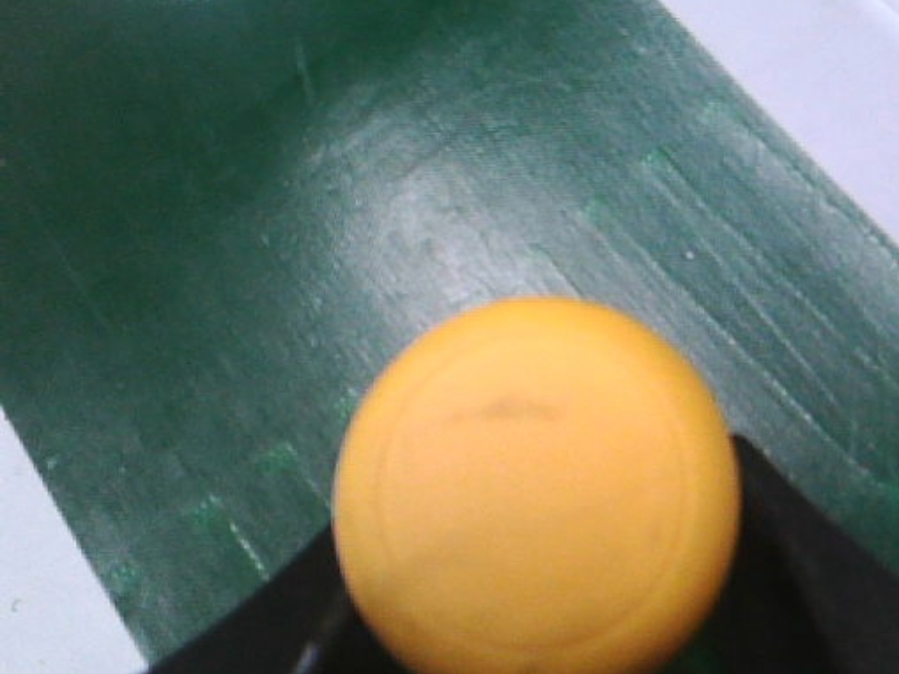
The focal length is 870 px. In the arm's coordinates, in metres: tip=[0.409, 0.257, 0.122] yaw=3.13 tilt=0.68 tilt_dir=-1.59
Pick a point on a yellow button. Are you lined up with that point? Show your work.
Yellow button: pixel (537, 487)
Where the gripper would land if lowered straight down: (583, 512)
Offset right in the image ≈ -0.004 m
Offset up in the image ≈ 0.000 m
Image right, in the arm's axes = (cos(yaw), sin(yaw)) = (cos(3.13), sin(3.13)) = (-1.000, 0.012)
Image up, in the arm's axes = (-sin(yaw), cos(yaw)) = (-0.012, -1.000)
Move = offset right × image right + offset up × image up = -0.004 × (-1.000, 0.012) + 0.000 × (-0.012, -1.000) = (0.004, 0.000) m
Target = tip + move = (0.409, 0.257) + (0.004, 0.000) = (0.413, 0.257) m
Distance to move = √(0.004² + 0.000²) = 0.004 m
Lined up (within 0.02 m)? 0.004 < 0.02, so yes
